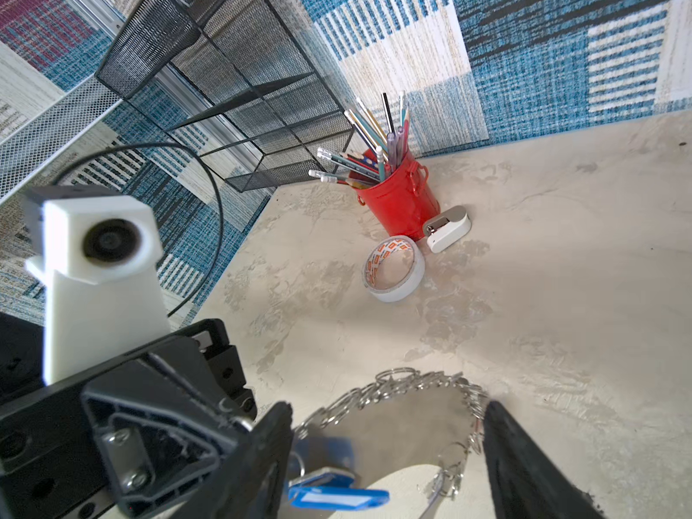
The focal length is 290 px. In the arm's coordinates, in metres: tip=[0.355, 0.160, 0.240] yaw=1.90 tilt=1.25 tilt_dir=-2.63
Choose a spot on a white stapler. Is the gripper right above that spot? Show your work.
White stapler: at (445, 228)
Spot straight below the gripper: (517, 489)
Gap right in the image ≈ -0.008 m
Gap up in the image ≈ 0.266 m
Image right, in the arm's axes = (cos(yaw), sin(yaw)) = (cos(1.90), sin(1.90)) = (-0.323, 0.946)
Image up, in the arm's axes = (-sin(yaw), cos(yaw)) = (-0.946, -0.323)
Move = gap right * image right + gap up * image up = -0.008 * (-0.323, 0.946) + 0.266 * (-0.946, -0.323) = (-0.249, -0.093) m
Goal = tip + move = (0.355, 0.160) + (-0.249, -0.093) = (0.106, 0.067) m
Distance to move = sqrt((-0.249)^2 + (-0.093)^2) = 0.266 m
Lined up (within 0.02 m)? 0.266 >= 0.02, so no
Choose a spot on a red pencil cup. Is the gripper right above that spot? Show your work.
Red pencil cup: at (402, 202)
Spot straight below the gripper: (517, 489)
Gap right in the image ≈ -0.049 m
Gap up in the image ≈ 0.289 m
Image right, in the arm's axes = (cos(yaw), sin(yaw)) = (cos(1.90), sin(1.90)) = (-0.323, 0.946)
Image up, in the arm's axes = (-sin(yaw), cos(yaw)) = (-0.946, -0.323)
Move = gap right * image right + gap up * image up = -0.049 * (-0.323, 0.946) + 0.289 * (-0.946, -0.323) = (-0.258, -0.140) m
Goal = tip + move = (0.355, 0.160) + (-0.258, -0.140) = (0.097, 0.020) m
Distance to move = sqrt((-0.258)^2 + (-0.140)^2) = 0.294 m
Lined up (within 0.02 m)? 0.294 >= 0.02, so no
